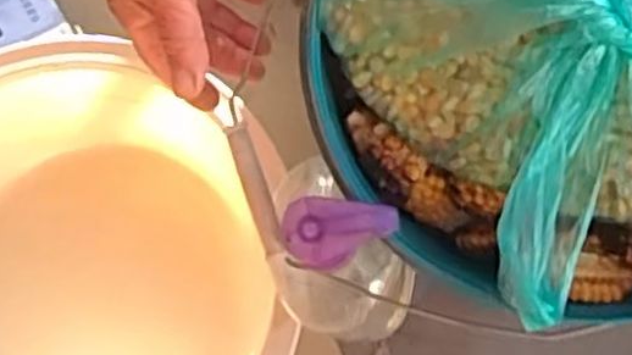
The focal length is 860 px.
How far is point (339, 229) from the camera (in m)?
0.392
